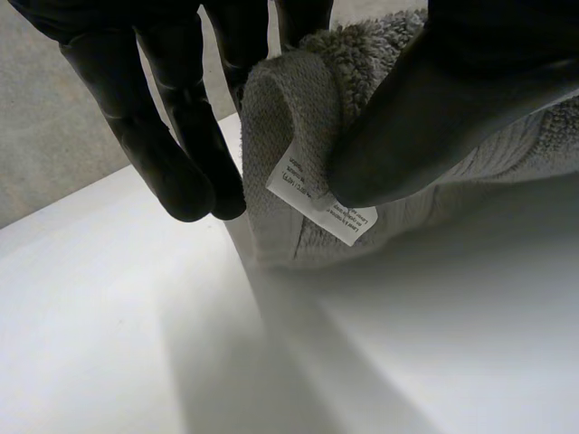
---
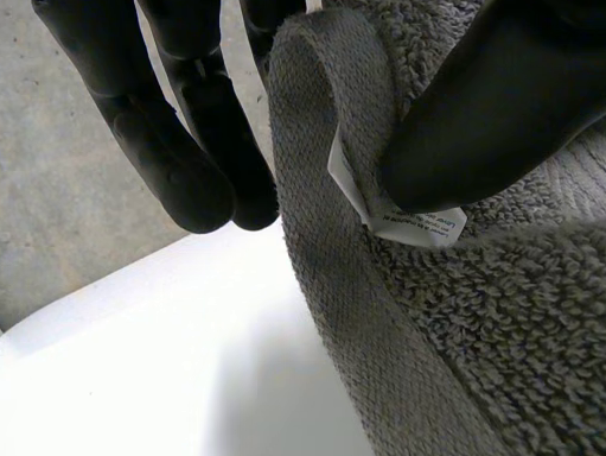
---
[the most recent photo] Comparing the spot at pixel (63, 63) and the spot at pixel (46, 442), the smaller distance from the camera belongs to the spot at pixel (46, 442).
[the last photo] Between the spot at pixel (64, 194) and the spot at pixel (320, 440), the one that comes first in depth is the spot at pixel (320, 440).
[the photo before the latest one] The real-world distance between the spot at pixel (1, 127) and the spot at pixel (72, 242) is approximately 0.280 metres.
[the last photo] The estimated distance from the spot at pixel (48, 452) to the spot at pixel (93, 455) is 0.036 metres.
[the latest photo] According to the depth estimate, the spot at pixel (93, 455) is 0.196 metres from the camera.
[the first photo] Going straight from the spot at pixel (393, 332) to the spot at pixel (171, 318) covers 0.158 metres.
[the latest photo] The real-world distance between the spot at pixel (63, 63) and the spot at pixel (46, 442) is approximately 0.377 metres.
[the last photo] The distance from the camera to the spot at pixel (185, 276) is 0.375 metres.
